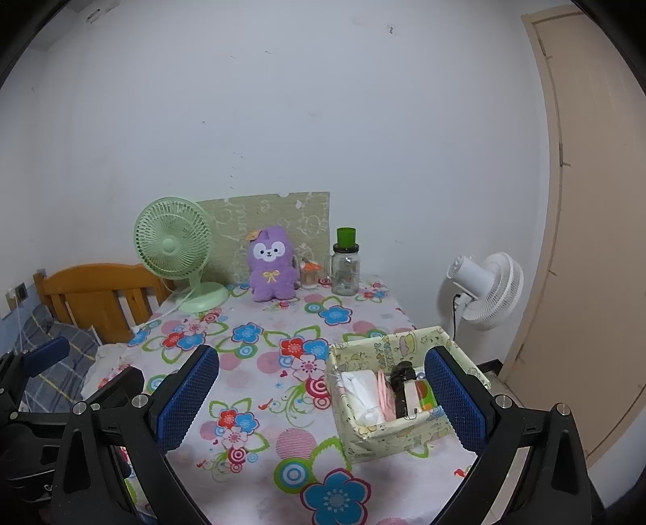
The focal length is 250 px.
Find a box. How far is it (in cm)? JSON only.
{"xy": [364, 444], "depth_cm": 22.3}
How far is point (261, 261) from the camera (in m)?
0.687
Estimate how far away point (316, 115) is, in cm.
63.7
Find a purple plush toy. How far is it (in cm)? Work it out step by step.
Location: (274, 278)
Opposite edges: (249, 265), (292, 261)
Apparent span = √((292 − 249)² + (265 − 261)²) = 43 px
True span ≈ 12.4 cm
Depth = focal length × true span / apparent span = 250 × 12.4 / 43 = 72.1 cm
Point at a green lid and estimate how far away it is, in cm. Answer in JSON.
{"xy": [346, 236], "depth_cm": 65.7}
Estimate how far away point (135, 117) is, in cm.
53.6
